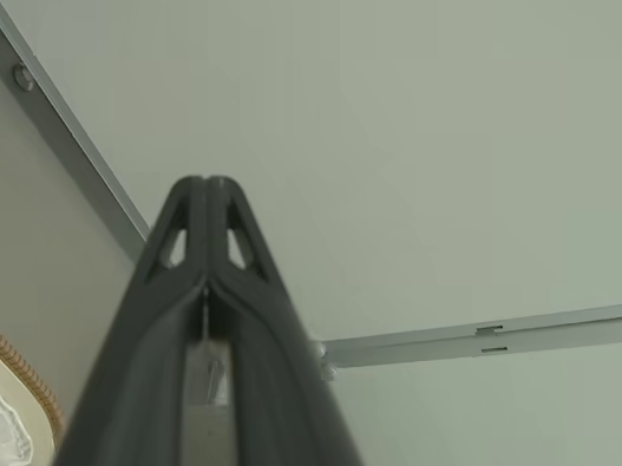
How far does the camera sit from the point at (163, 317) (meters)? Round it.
0.07 meters.

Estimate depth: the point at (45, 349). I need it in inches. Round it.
26 inches.

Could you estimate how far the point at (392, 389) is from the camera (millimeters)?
1032 millimeters.

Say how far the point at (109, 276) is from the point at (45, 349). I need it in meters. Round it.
0.17 meters.

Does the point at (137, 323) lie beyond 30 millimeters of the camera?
Yes.

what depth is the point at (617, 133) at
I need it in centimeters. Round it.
66 centimeters.

